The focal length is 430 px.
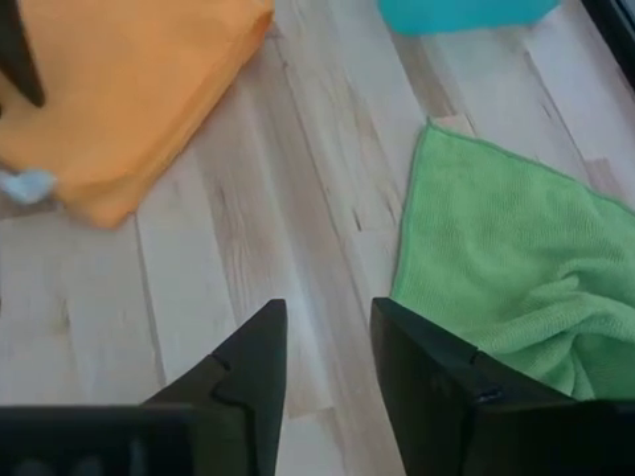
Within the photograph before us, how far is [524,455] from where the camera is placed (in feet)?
0.163

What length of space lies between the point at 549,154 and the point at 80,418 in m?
0.394

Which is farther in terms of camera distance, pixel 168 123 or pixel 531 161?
pixel 531 161

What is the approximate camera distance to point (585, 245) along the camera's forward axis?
12.24 inches

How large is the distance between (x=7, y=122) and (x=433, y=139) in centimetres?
28.6

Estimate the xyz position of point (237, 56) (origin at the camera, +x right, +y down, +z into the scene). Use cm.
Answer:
(-5.6, -12.6, 29.4)

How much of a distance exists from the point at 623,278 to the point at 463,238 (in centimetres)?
11.0

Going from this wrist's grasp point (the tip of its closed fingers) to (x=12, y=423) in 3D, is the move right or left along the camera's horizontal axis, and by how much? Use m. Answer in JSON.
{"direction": "left", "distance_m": 0.027}

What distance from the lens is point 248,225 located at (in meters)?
0.267

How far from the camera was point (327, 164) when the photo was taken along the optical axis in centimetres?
29.9

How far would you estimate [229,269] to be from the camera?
0.254m

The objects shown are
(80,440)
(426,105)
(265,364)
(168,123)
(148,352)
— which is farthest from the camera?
(426,105)

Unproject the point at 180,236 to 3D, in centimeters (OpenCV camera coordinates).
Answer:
(-8.3, -0.1, 25.3)

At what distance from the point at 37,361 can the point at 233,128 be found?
181 millimetres

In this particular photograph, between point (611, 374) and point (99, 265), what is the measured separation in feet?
1.005

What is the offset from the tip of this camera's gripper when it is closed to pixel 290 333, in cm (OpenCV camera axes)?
(-1.9, 3.7, 14.1)

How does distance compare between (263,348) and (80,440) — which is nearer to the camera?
(80,440)

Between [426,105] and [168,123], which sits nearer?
[168,123]

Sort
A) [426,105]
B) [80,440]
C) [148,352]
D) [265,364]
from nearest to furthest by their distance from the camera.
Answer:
[80,440] → [265,364] → [148,352] → [426,105]

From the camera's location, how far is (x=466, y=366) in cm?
7.0

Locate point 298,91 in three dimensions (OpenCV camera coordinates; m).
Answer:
(-0.015, -0.107, 0.315)

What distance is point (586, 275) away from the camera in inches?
11.80

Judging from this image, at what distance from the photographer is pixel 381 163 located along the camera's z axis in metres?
0.311

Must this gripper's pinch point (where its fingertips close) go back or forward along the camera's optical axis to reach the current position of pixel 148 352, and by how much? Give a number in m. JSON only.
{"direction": "forward", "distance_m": 0.116}

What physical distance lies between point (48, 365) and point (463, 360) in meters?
0.218

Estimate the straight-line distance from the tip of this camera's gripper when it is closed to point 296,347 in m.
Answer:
0.146

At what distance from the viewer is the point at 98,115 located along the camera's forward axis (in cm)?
25.9
